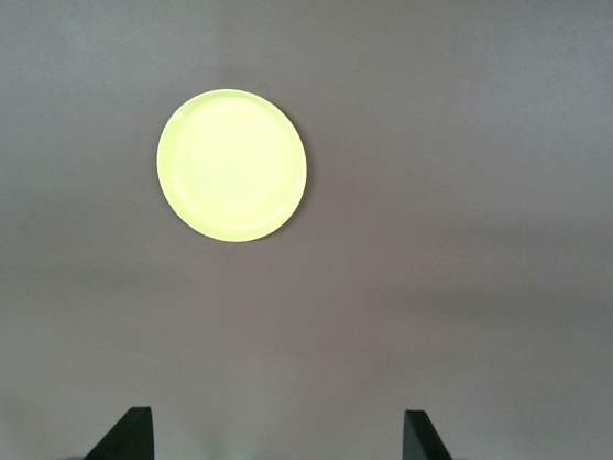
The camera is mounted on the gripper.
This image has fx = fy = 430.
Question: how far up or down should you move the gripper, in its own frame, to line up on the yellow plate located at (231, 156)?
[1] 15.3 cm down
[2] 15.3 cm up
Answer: 2

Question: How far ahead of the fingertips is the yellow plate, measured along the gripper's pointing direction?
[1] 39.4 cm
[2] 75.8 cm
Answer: 1

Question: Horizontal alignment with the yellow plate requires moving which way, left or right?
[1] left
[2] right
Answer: 1

